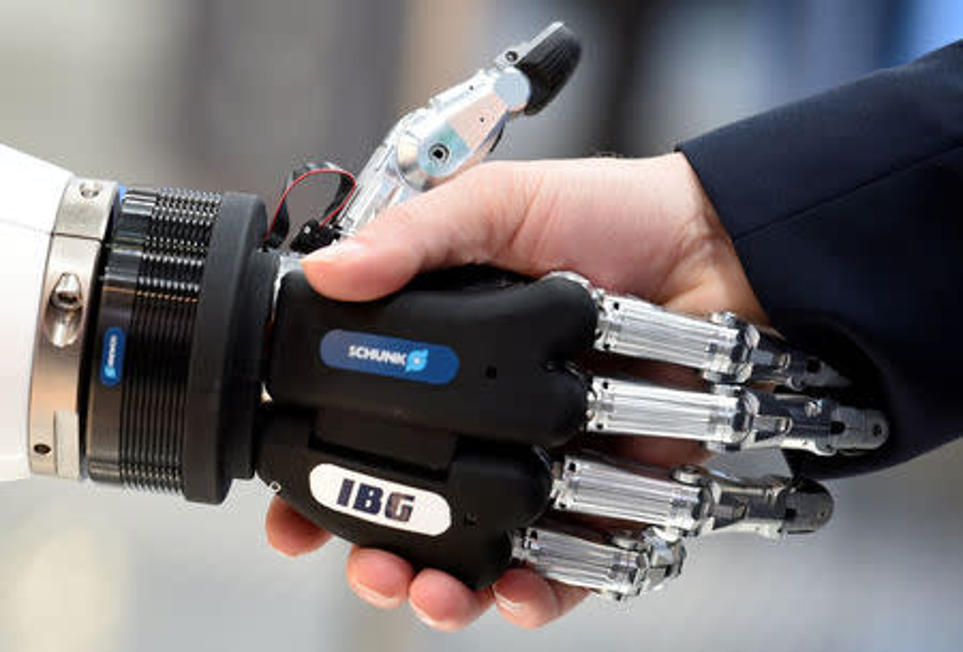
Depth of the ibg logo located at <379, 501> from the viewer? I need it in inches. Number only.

20.1

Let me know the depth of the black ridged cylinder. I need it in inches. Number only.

19.3

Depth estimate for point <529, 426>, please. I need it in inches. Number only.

19.4

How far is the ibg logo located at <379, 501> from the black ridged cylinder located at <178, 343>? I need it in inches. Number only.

3.0

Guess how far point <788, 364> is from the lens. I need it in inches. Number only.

21.9

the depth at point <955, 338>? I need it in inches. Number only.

22.1

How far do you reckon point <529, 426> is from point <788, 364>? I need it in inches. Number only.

4.2

